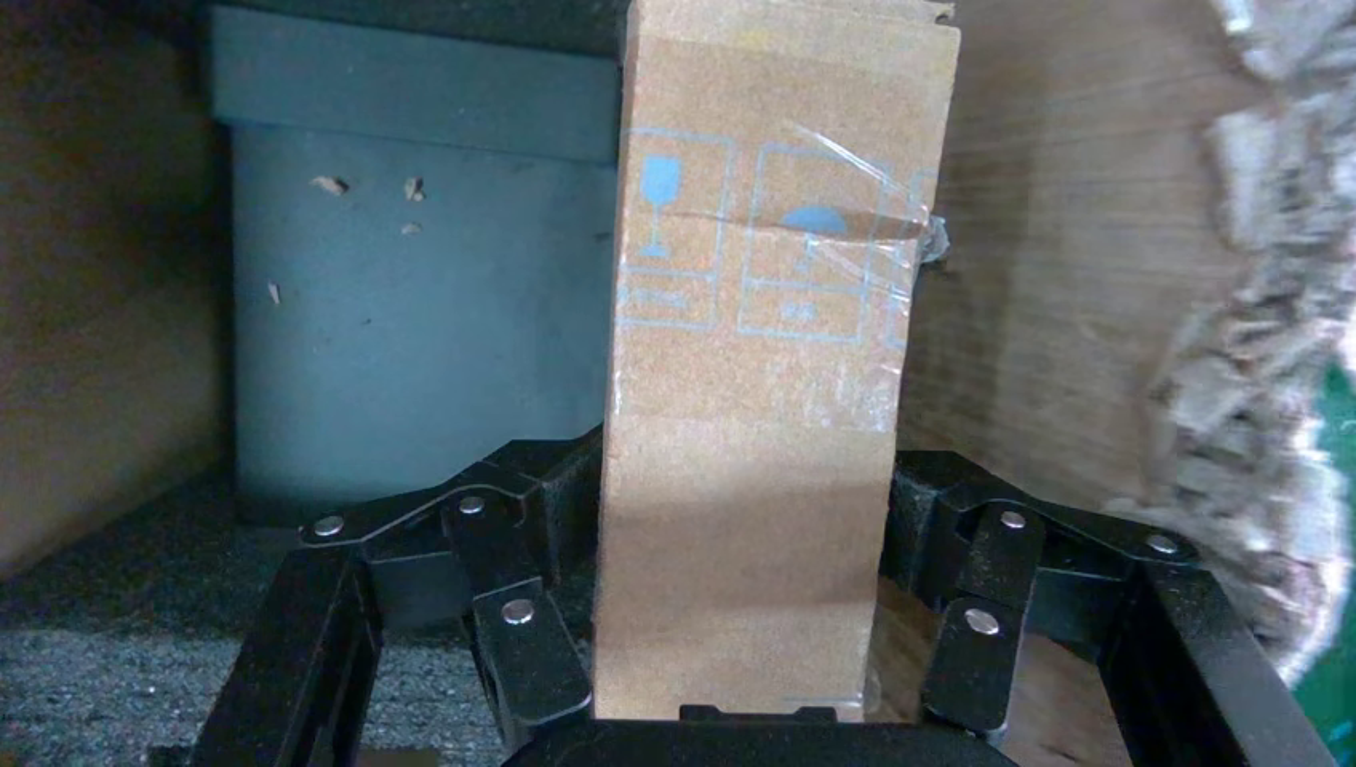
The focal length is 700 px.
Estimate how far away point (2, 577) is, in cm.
23.1
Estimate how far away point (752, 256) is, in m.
0.118
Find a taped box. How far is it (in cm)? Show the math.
Position in the image: (789, 95)
Edges: (611, 351), (900, 366)
Size in pixels = sqrt((900 - 611)**2 + (366 - 351)**2) = 289 px
True size ~ 5.1 cm
Depth = focal length * true size / size in pixels = 700 * 5.1 / 289 = 12.4 cm
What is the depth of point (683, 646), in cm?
12.7
